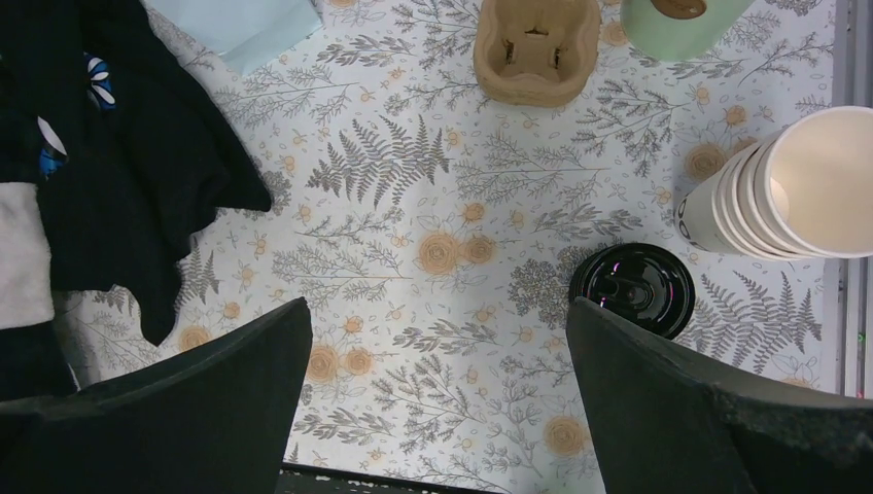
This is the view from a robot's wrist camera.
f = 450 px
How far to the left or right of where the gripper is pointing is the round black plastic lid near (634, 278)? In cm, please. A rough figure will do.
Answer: Taken left-right from the claw, the round black plastic lid near (634, 278) is located 17 cm to the right.
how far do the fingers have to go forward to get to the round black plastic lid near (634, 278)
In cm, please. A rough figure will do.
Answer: The approach-axis offset between the TCP and the round black plastic lid near (634, 278) is 15 cm.
